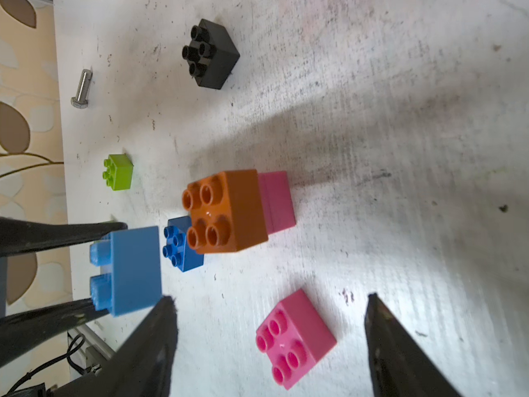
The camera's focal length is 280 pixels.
[request] In what sideways direction, relative to this photo, does the orange lego brick at [221, 200] have to be moved to line up with the gripper?
[reply] right
[request] In the image, should the orange lego brick at [221, 200] move up or down to reach the pink brick at [295, 339]?
[reply] down
[request] Horizontally in the frame, is the pink brick at [295, 339] to the right or left of the hand?
[reply] right
